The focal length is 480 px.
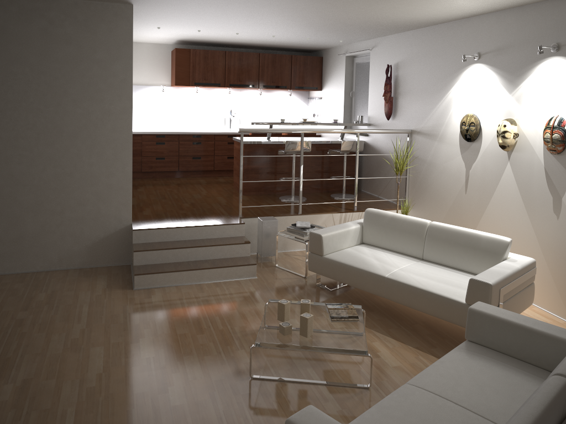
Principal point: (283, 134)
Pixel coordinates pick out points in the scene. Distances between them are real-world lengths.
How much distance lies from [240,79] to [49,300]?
5.10 metres

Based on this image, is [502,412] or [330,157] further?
[330,157]

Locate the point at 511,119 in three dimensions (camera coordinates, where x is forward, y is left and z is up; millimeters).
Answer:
(4712, -2220, 147)

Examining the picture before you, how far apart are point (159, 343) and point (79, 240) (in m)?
1.99

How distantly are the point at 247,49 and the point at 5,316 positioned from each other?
6.33 metres

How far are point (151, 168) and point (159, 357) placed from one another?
5066 millimetres

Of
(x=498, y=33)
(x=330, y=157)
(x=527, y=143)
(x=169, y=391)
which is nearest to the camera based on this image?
(x=169, y=391)

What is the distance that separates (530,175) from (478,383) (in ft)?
8.49

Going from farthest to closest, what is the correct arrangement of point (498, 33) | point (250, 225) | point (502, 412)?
point (250, 225), point (498, 33), point (502, 412)

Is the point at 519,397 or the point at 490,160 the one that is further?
the point at 490,160

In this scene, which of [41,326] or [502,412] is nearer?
[502,412]

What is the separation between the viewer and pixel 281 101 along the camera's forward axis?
953cm

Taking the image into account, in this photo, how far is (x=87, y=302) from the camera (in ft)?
14.1

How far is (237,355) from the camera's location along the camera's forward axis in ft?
11.4

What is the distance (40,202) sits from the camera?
16.3 ft

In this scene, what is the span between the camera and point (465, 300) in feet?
11.7

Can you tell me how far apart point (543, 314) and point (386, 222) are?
1.56 m

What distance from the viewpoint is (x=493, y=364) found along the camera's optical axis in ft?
8.83

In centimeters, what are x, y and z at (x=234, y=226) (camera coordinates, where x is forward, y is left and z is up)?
(540, 54, -103)

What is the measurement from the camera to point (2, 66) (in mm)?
4757

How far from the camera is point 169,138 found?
325 inches

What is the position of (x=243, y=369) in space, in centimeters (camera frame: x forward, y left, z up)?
(330, 27, -160)

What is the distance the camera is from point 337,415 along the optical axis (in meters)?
2.83
